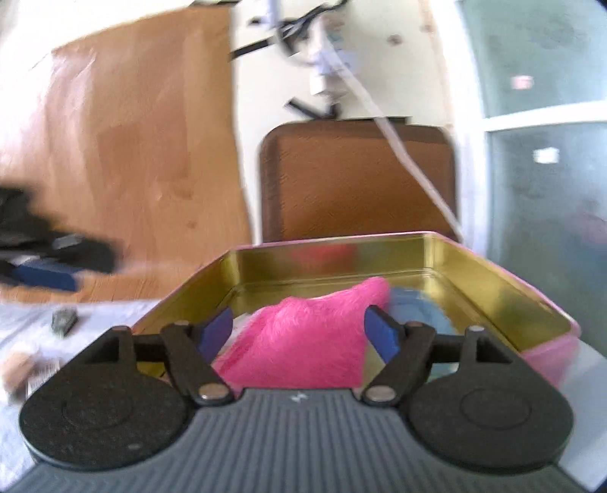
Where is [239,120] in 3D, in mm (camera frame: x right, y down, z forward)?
(-96, -204, 430)

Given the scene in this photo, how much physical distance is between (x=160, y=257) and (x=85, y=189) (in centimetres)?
20.7

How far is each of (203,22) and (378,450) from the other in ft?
1.89

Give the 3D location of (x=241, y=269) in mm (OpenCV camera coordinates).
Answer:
(-83, 37, 414)

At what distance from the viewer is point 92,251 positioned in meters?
0.11

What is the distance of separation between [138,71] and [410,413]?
563mm

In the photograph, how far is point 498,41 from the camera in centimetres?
27.6

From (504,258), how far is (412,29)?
1.549ft

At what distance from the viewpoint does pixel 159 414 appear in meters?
0.05

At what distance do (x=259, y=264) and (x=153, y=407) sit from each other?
1.200ft

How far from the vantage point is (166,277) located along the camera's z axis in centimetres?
46.8

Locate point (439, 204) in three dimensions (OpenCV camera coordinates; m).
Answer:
(0.258, -0.072, 0.469)

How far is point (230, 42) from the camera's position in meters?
0.39

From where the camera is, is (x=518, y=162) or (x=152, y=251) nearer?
(x=518, y=162)

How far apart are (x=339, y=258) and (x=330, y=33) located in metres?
0.37

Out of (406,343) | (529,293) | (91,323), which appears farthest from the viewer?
(91,323)

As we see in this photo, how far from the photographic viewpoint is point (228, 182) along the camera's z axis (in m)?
0.45

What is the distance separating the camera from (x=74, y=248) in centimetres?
9.7

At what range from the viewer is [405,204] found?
0.46 m

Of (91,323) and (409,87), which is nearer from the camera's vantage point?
(91,323)

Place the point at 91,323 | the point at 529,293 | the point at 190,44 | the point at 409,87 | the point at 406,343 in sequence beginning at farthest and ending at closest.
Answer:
the point at 409,87 > the point at 190,44 > the point at 91,323 > the point at 529,293 > the point at 406,343

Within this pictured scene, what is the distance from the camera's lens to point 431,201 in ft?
1.53

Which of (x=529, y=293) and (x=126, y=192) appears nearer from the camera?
(x=529, y=293)
